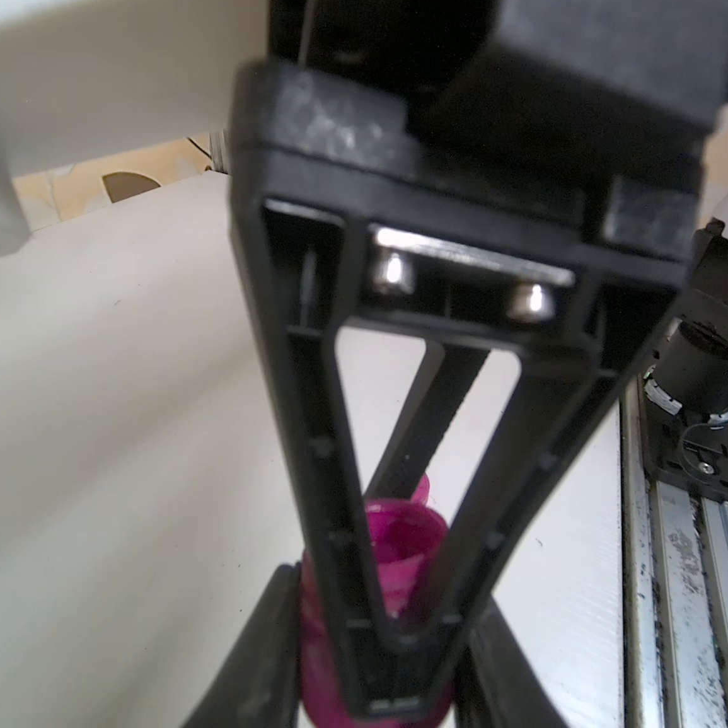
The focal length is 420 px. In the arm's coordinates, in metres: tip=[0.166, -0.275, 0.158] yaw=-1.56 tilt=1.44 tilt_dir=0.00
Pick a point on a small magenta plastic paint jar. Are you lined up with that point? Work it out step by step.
Small magenta plastic paint jar: pixel (406, 527)
Where the gripper would land if it went straight down: (378, 585)
Gap right in the picture ≈ 0.005 m
Gap up in the picture ≈ 0.003 m
Picture right, in the arm's axes = (cos(yaw), sin(yaw)) = (cos(-1.56), sin(-1.56)) = (0.011, -1.000)
Picture up, in the arm's axes = (-sin(yaw), cos(yaw)) = (1.000, 0.011)
Move = gap right * picture right + gap up * picture up = 0.005 * (0.011, -1.000) + 0.003 * (1.000, 0.011) = (0.003, -0.005) m
New position = tip + move = (0.166, -0.275) + (0.003, -0.005) = (0.169, -0.280) m
Distance to move = sqrt(0.003^2 + (-0.005)^2) = 0.006 m
Lined up (within 0.02 m)? 0.006 < 0.02, so yes
